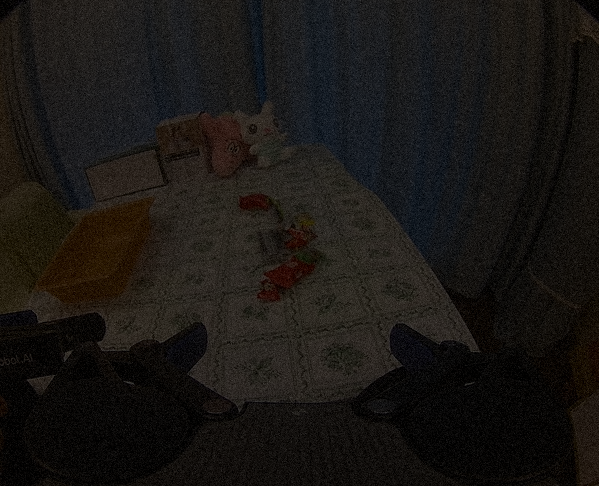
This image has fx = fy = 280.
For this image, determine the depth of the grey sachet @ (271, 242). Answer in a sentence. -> The distance between the lens and the grey sachet @ (271, 242) is 45.4 centimeters.
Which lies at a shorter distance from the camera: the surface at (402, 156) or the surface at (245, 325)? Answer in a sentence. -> Comparing the surface at (402, 156) with the surface at (245, 325), the nearer to the camera is the surface at (245, 325).
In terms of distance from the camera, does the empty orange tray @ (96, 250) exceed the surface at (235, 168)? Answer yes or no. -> No
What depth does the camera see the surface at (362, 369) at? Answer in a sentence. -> The camera sees the surface at (362, 369) at a depth of 29.1 centimeters.
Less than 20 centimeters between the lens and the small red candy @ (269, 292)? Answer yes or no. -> No
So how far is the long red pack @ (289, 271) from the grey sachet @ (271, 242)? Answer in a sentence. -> A string stretched from the long red pack @ (289, 271) to the grey sachet @ (271, 242) would measure 8.2 centimeters.
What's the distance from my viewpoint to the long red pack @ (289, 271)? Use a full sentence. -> The distance from the camera to the long red pack @ (289, 271) comes out to 39.2 centimeters.
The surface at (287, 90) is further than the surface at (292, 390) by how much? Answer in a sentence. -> Along the optical axis, the surface at (287, 90) is offset behind the surface at (292, 390) by 53.3 centimeters.
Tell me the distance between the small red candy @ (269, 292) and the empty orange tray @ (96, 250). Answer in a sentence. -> The actual distance between the small red candy @ (269, 292) and the empty orange tray @ (96, 250) is close to 45.7 centimeters.
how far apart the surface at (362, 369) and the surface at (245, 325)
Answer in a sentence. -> The distance separating the surface at (362, 369) and the surface at (245, 325) is roughly 15.8 centimeters.
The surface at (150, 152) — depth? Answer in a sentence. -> Looking through the camera, the surface at (150, 152) is about 68.4 centimeters away.
